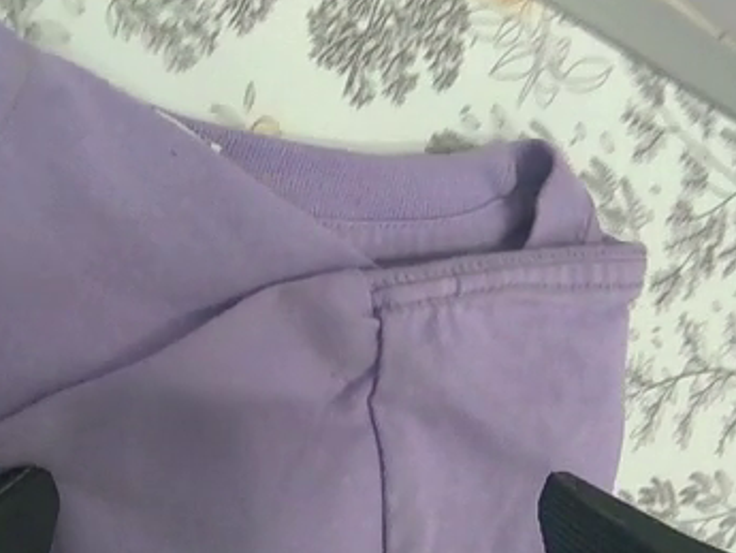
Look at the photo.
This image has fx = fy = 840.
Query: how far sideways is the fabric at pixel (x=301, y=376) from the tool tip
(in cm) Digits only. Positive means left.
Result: -0.2
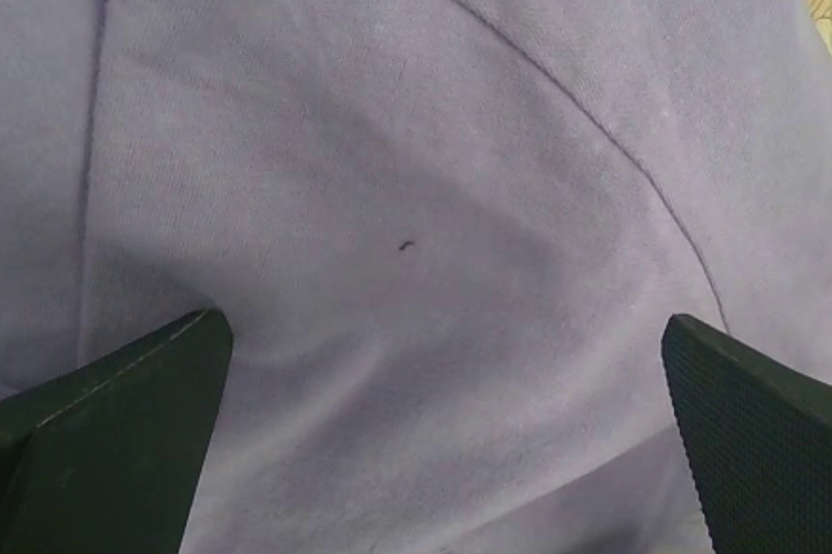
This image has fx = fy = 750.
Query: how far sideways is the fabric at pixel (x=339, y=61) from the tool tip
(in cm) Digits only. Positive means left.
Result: 1.9
